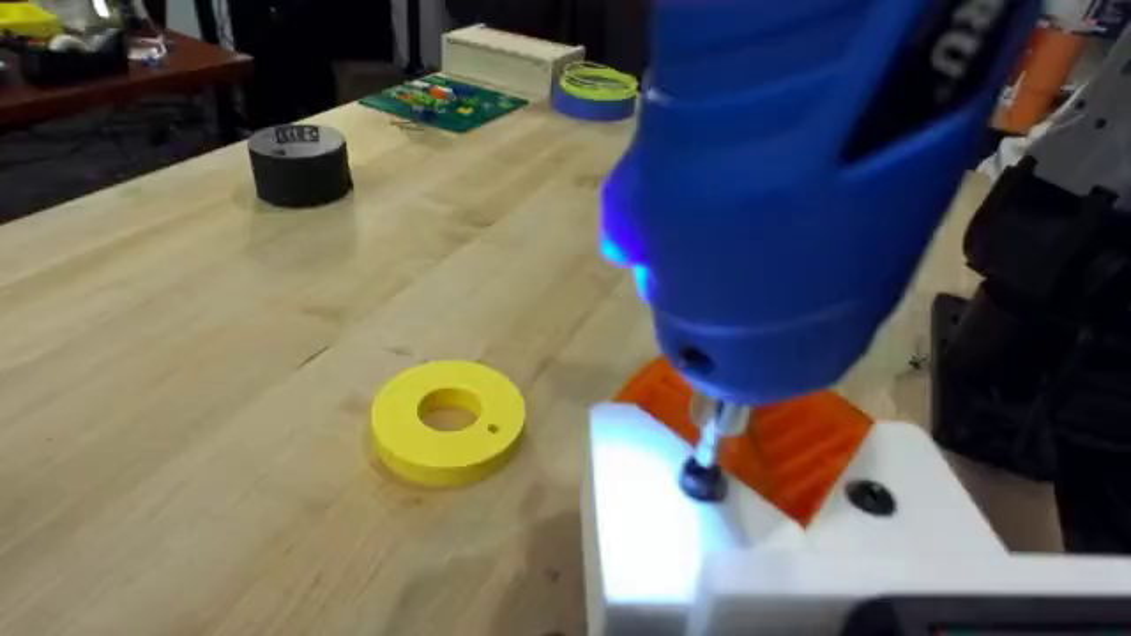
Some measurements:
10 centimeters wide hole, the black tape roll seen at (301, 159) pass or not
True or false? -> True.
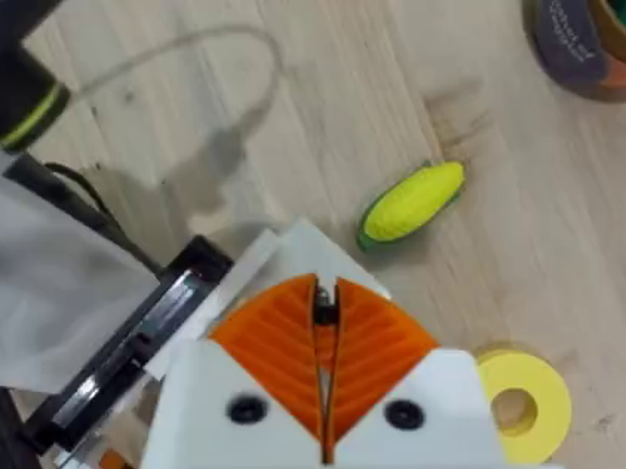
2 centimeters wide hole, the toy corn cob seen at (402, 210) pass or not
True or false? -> False.
